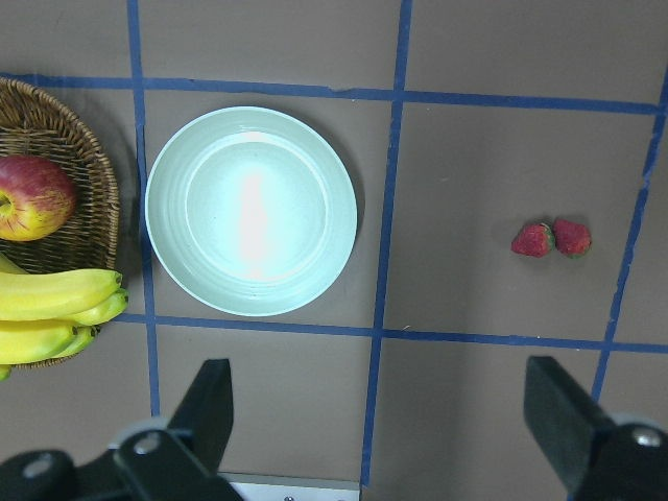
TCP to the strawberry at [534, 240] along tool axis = 12 inches
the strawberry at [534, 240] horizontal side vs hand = right
